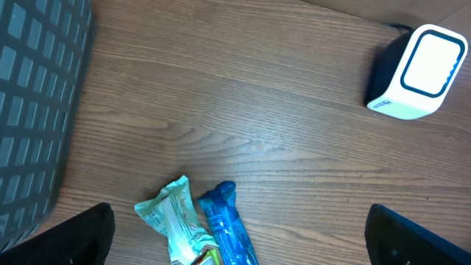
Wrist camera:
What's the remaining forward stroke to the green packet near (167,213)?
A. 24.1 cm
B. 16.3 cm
B
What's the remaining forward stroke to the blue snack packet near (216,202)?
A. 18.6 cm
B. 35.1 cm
A
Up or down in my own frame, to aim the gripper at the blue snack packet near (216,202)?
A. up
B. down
B
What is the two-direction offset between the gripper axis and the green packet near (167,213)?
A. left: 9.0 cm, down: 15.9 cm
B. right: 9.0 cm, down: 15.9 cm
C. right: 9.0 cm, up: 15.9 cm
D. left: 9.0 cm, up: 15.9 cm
A
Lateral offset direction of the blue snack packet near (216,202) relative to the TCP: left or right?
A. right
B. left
B
